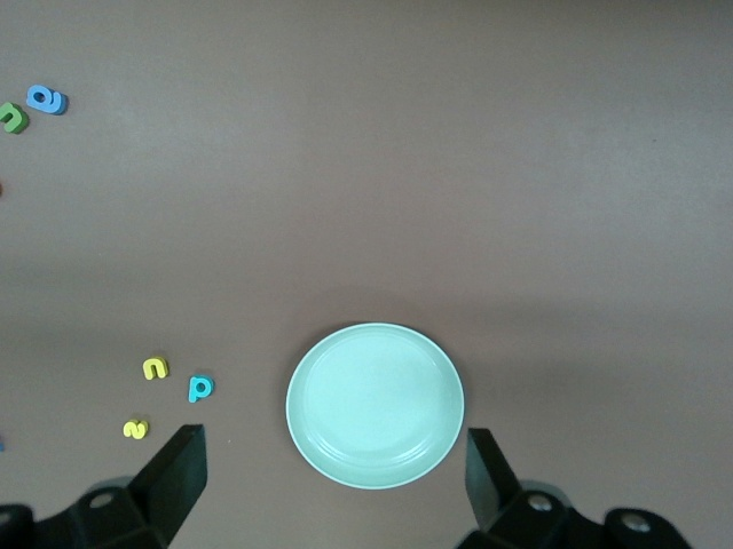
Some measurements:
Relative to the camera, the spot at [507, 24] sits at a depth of 17.8 in.
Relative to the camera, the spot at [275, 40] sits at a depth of 17.7 in.
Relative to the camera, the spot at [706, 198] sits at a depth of 19.1 in.
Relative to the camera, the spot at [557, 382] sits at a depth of 20.3 in.
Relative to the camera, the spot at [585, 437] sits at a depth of 20.8 in.
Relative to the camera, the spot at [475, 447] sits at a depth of 5.2 in.
